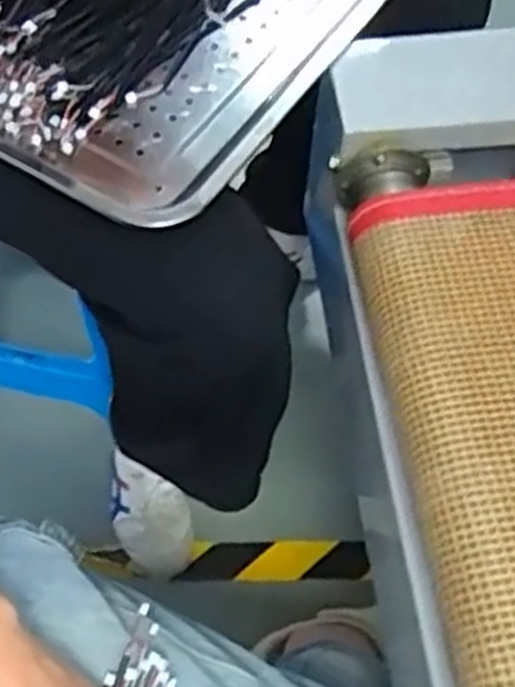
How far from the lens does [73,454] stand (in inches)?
44.71

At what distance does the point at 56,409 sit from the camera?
44.85 inches

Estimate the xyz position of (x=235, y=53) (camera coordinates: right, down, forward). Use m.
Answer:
(-0.016, -0.211, 0.626)

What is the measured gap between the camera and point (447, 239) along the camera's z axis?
21.16 inches

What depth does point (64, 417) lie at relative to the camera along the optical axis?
3.740ft

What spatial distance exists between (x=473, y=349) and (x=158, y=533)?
1.896 ft

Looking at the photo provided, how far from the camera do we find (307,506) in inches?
40.43

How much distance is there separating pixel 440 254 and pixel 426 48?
16.7 centimetres

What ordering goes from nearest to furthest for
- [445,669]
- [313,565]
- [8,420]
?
1. [445,669]
2. [313,565]
3. [8,420]

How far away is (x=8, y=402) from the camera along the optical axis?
1.14 meters

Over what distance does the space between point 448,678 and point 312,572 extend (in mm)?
574

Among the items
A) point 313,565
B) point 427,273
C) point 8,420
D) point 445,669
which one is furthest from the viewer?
point 8,420

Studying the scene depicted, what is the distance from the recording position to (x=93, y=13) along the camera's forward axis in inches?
23.69

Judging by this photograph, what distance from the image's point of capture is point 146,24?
607mm

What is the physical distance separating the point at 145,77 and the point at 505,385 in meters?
0.32

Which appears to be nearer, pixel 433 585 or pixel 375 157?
pixel 433 585

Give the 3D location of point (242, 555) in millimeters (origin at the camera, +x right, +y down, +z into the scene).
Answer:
(-19, 246, 1033)

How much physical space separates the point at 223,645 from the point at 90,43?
415 mm

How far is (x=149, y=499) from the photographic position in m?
0.97

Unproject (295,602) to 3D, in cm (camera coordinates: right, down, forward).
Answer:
(4.1, 29.0, 100.6)

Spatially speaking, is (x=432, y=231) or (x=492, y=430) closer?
(x=492, y=430)

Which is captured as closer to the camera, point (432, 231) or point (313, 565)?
point (432, 231)

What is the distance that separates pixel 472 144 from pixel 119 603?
37.6cm
